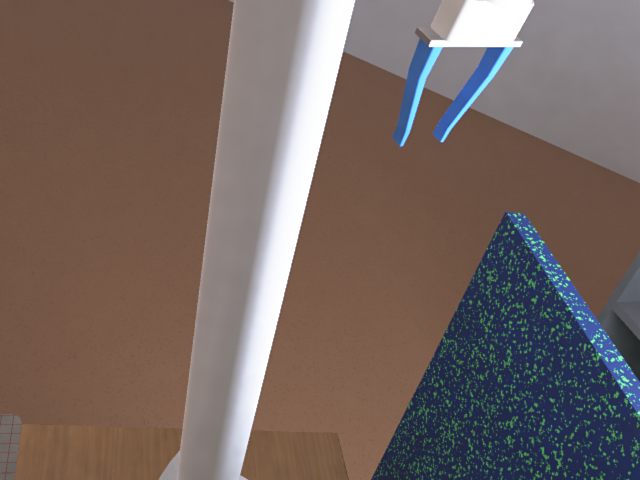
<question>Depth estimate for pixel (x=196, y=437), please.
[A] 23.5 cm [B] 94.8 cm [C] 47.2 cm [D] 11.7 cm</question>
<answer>[C] 47.2 cm</answer>
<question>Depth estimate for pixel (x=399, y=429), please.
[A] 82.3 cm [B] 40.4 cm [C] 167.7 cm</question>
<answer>[A] 82.3 cm</answer>
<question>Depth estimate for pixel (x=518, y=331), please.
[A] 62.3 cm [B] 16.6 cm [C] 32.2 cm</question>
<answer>[A] 62.3 cm</answer>
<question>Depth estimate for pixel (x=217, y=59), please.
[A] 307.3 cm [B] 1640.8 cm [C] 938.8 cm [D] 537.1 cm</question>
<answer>[A] 307.3 cm</answer>
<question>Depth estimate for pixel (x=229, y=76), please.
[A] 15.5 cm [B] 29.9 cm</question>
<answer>[B] 29.9 cm</answer>
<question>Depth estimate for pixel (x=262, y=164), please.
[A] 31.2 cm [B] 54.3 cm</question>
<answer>[A] 31.2 cm</answer>
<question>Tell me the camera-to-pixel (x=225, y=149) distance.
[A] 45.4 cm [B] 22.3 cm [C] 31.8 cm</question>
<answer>[C] 31.8 cm</answer>
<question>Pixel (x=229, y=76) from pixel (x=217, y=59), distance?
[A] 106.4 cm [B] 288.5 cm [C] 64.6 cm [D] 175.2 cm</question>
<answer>[B] 288.5 cm</answer>
